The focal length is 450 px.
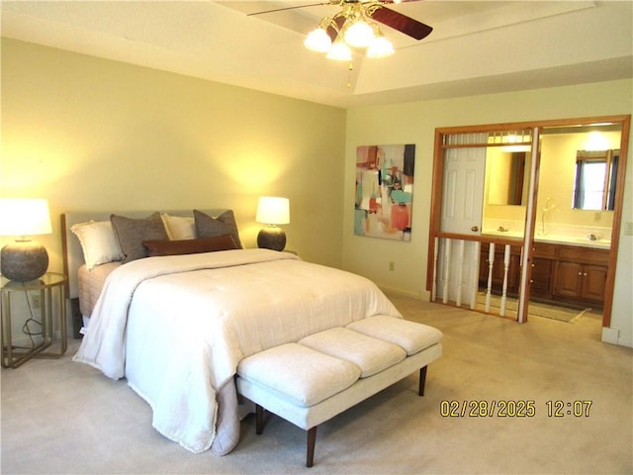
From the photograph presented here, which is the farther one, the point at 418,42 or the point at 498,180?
the point at 498,180

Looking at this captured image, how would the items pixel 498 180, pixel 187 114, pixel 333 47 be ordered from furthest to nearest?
1. pixel 498 180
2. pixel 187 114
3. pixel 333 47

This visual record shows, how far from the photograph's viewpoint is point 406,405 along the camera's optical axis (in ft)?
9.37

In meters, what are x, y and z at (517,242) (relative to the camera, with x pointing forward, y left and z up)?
(4.75, -2.15, -0.06)

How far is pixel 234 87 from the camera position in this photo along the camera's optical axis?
15.7 feet

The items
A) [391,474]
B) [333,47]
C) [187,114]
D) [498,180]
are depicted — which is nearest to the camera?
[391,474]

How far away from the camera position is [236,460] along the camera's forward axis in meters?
2.25

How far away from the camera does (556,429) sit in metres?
2.62

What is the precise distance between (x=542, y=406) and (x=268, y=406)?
1.83 metres

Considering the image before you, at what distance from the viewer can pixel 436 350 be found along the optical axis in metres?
3.00

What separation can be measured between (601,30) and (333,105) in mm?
3091

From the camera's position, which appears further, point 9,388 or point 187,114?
point 187,114

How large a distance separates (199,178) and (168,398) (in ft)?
8.82

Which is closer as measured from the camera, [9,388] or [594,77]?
[9,388]

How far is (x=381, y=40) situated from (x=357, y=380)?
1951 millimetres

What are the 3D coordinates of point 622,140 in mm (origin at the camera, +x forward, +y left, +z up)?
(3994, -2747, 874)

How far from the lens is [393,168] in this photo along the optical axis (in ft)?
18.5

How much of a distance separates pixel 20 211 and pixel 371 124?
13.4 feet

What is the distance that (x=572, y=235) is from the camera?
5.73 meters

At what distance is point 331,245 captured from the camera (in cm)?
618

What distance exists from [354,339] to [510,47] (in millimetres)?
2894

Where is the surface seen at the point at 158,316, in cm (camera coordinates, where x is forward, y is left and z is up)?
(270, 96, -48)

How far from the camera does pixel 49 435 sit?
2391mm
